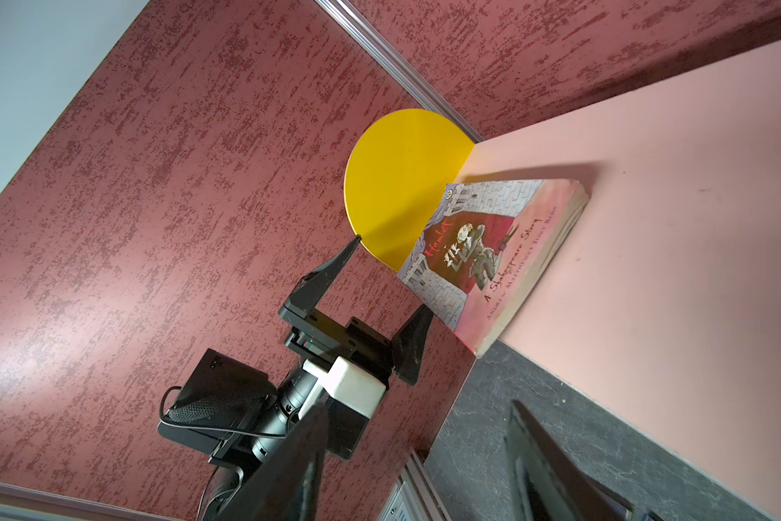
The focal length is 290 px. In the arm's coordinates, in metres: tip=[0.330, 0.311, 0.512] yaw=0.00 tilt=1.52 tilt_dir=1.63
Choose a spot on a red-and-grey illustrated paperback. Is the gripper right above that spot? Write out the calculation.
Red-and-grey illustrated paperback: pixel (487, 252)
Where the gripper would land: (571, 503)
Offset right in the picture ≈ 0.014 m, ignoring height (the point only appears left of the landing spot because of the viewpoint)
Offset up in the picture ≈ 0.163 m
Picture right, in the arm's axes = (cos(yaw), sin(yaw)) = (cos(0.00), sin(0.00)) = (1.000, 0.000)
Picture up, in the arm's axes = (-sin(yaw), cos(yaw)) = (0.000, 1.000)
Move = offset right * picture right + offset up * picture up = 0.014 * (1.000, 0.000) + 0.163 * (0.000, 1.000) = (0.014, 0.163) m
Target = tip + move = (0.330, 0.311) + (0.014, 0.163) = (0.344, 0.474) m
Length of the move = sqrt(0.014^2 + 0.163^2) = 0.164 m
Lined up (within 0.02 m)? 0.164 >= 0.02, so no
